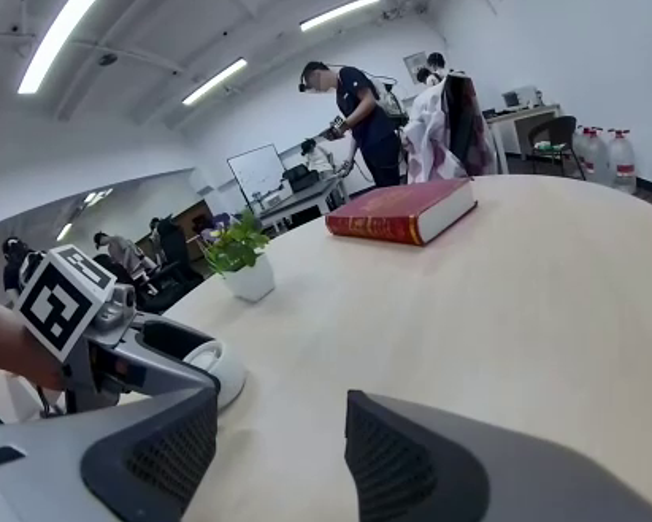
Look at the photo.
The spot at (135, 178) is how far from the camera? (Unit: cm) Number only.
323.3
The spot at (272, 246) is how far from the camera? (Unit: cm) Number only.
73.1
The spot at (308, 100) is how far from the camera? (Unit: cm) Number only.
425.4
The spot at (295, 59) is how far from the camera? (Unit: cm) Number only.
390.8
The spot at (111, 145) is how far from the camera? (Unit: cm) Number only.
282.2
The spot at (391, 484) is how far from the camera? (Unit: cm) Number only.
5.9
